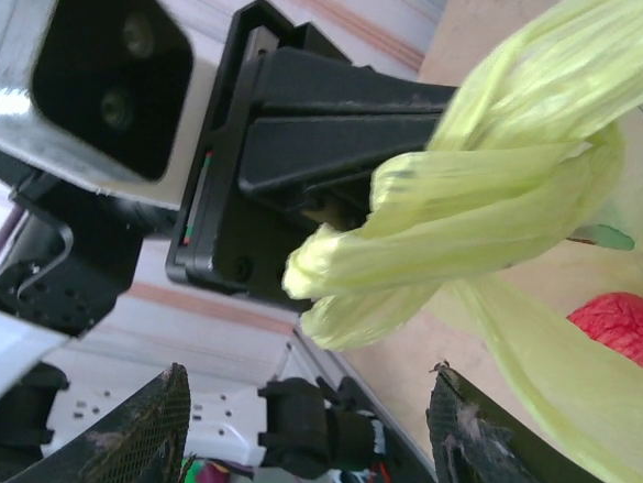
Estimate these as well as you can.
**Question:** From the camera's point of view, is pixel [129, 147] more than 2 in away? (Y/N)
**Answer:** Y

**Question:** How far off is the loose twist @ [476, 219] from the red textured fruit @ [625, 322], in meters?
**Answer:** approximately 0.252 m

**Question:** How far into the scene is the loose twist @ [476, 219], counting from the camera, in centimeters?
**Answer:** approximately 8.0 cm

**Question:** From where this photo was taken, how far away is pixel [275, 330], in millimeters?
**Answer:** approximately 789 mm

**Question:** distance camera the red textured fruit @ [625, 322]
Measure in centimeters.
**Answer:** approximately 26.8 cm

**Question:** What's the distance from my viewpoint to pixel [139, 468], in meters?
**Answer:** approximately 0.075 m

